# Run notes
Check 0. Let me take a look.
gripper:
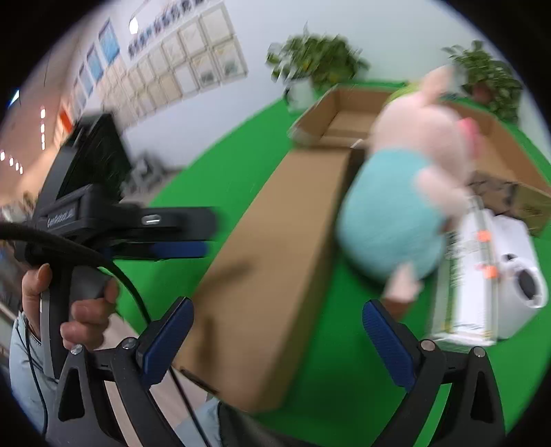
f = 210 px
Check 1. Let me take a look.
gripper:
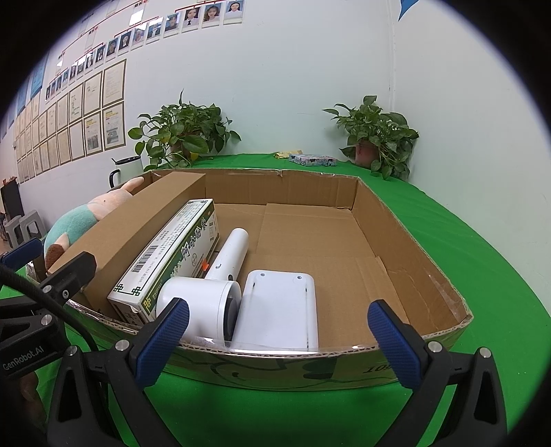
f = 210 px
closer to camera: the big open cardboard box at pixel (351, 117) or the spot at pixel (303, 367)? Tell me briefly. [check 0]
It looks like the spot at pixel (303, 367) is nearer.
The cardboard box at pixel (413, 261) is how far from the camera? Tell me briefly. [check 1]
That's 20.3 centimetres.
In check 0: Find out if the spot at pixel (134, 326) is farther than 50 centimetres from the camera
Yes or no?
No
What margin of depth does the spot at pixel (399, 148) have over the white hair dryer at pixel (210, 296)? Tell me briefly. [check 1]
Around 67.2 centimetres deeper.
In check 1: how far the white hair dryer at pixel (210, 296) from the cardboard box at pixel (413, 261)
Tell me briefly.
Best guess: 21.1 centimetres.
